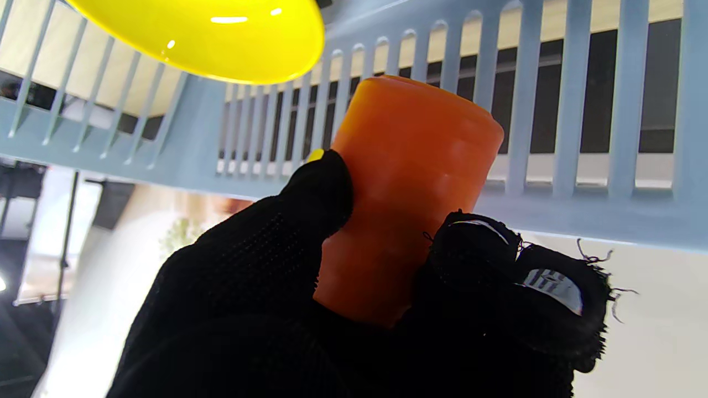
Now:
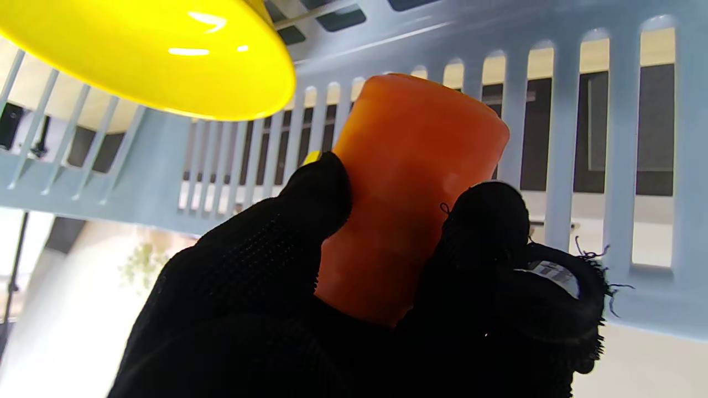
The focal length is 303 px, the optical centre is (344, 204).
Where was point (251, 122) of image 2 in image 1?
[281, 89]
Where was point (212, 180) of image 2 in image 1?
[246, 145]
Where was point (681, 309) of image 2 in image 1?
[680, 224]
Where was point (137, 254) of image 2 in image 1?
[175, 228]
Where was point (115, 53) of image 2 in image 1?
[164, 23]
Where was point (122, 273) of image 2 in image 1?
[162, 246]
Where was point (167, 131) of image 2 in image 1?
[205, 102]
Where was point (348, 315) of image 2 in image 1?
moved
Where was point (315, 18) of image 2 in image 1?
out of view
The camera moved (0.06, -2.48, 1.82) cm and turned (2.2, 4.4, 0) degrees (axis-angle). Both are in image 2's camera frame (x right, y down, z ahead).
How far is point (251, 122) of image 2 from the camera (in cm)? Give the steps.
Same point in image 1: (281, 89)
Lens distortion: small
Without the rotation = (281, 89) rotated by (-2.2, -4.4, 0) degrees = (257, 100)
Shift in y = 100 - 122 = -22 px
Pixels from centre = 100 - 204 = -104 px
Depth = (focal length * move down - pixels from centre * move ahead) / shift = (303 * (-2.48) - (-104) * 1.82) / (-22) = (-751.44 - (-189.28)) / (-22) = -562.16 / (-22) = 25.6 cm
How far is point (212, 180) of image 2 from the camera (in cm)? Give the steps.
Same point in image 1: (246, 145)
Lens distortion: small
Without the rotation = (246, 145) rotated by (-2.2, -4.4, 0) degrees = (220, 155)
Shift in y = 155 - 180 = -25 px
Pixels from centre = 155 - 204 = -49 px
Depth = (focal length * move down - pixels from centre * move ahead) / shift = (303 * (-2.48) - (-49) * 1.82) / (-25) = (-751.44 - (-89.18)) / (-25) = -662.26 / (-25) = 26.5 cm
